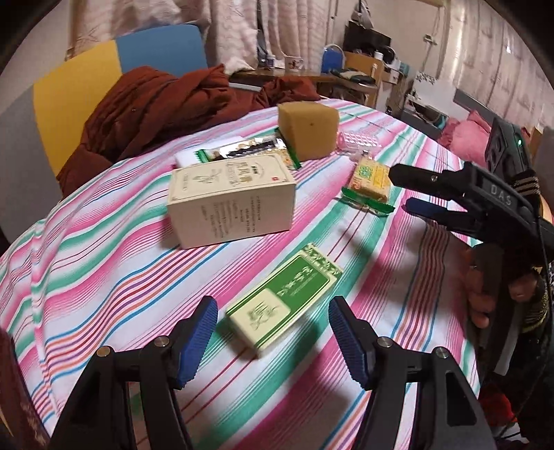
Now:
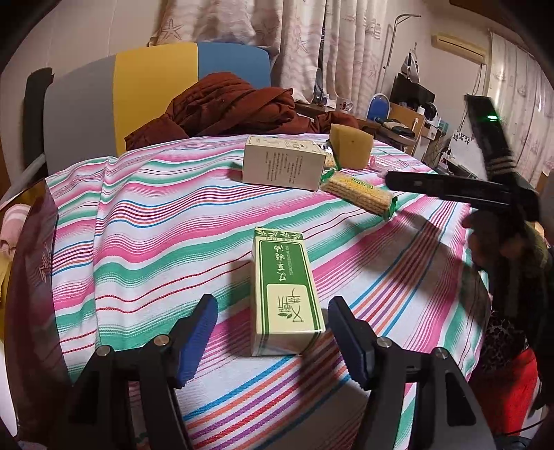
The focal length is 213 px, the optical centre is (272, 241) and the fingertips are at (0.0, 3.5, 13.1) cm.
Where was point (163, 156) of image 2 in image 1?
[77, 224]
